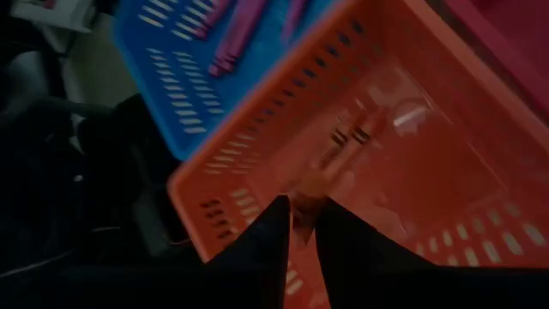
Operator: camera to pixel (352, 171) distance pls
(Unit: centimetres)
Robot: 16.0 centimetres
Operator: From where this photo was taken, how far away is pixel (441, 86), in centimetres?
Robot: 11.6 centimetres
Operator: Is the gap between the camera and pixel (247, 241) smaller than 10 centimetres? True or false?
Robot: true
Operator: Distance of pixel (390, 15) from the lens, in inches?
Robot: 4.2 inches
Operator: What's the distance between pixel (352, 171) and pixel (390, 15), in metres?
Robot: 0.083 metres
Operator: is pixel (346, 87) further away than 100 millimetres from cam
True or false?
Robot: true
